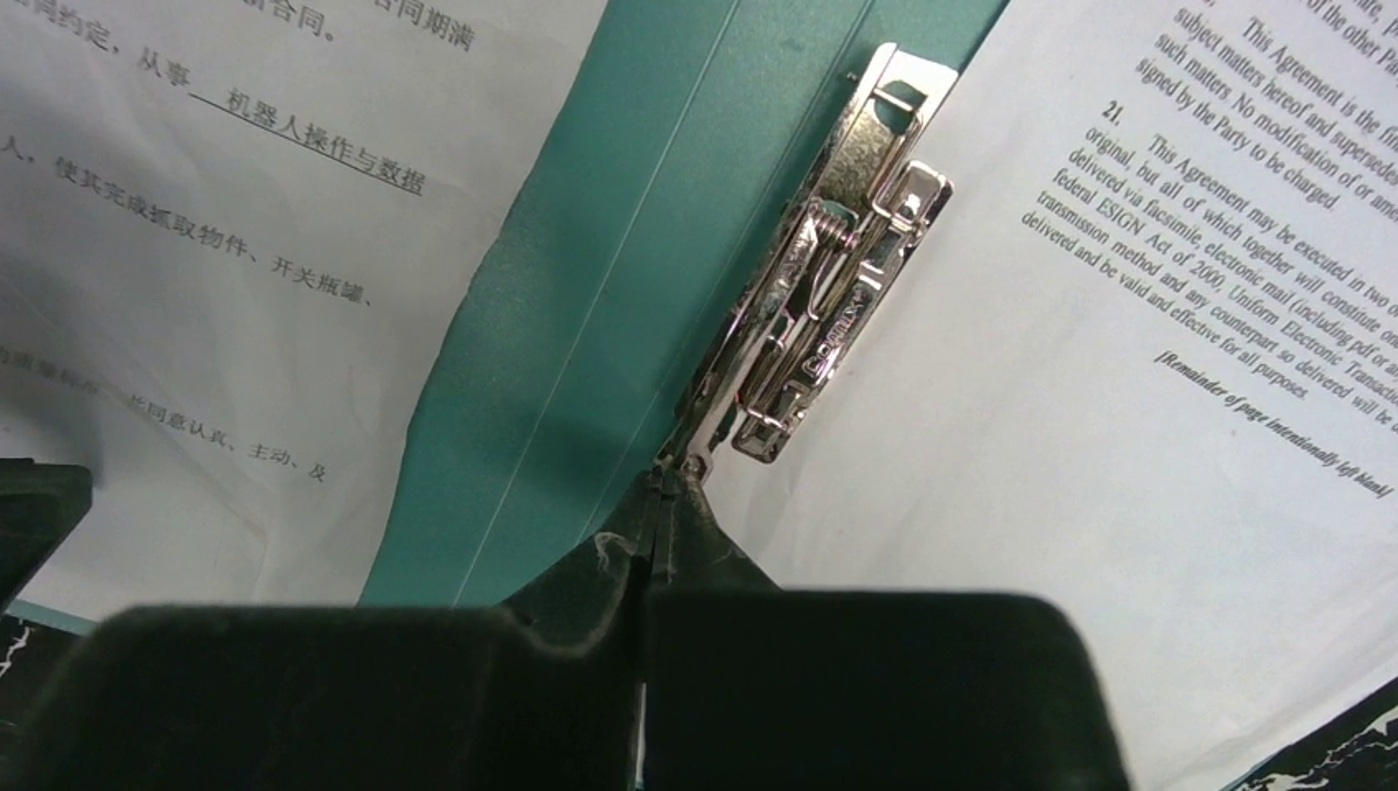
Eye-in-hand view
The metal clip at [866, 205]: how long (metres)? 0.079 metres
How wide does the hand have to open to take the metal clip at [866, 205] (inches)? 0.9 inches
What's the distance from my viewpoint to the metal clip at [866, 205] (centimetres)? 12.8 centimetres
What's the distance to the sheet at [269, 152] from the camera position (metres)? 0.126 metres
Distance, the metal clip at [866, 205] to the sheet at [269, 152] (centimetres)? 10.7 centimetres
